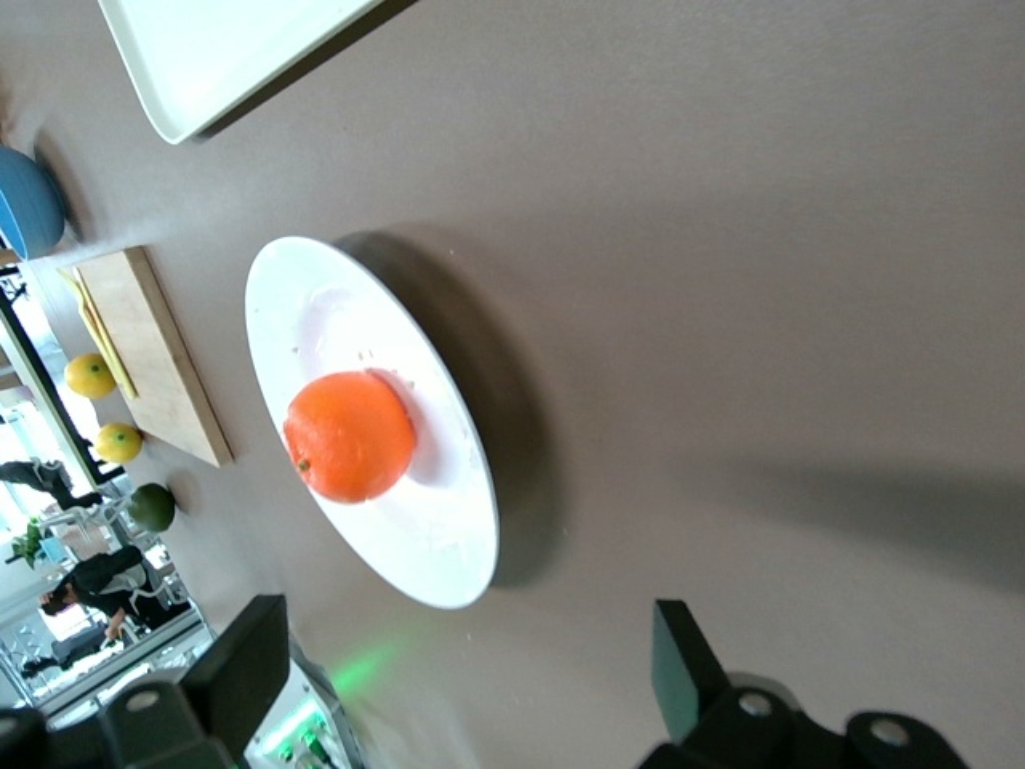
What should the robot do to move the orange located at (x=349, y=436) to where the plate located at (x=313, y=313) is? Give the distances along the camera's left/right, up/down and forward/back.
0.032 metres to the left / 0.068 metres up / 0.039 metres forward

In the robot's view, is the orange located at (x=349, y=436) narrower than 0.043 metres?
nope

